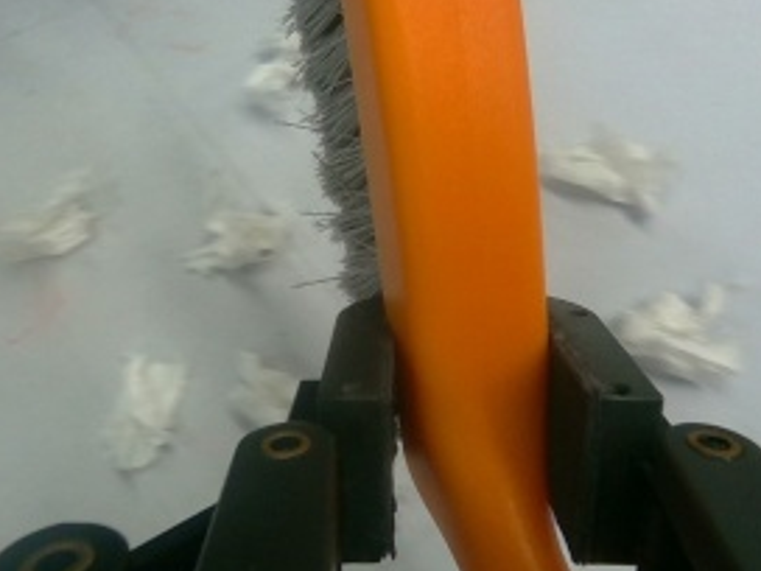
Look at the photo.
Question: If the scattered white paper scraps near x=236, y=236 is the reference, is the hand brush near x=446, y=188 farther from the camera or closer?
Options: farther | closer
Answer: closer

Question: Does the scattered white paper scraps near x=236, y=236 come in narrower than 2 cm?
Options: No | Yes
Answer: No

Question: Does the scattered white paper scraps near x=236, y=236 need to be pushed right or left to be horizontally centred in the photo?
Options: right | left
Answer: right

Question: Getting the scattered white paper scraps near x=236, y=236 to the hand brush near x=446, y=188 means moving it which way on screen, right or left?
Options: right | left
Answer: right

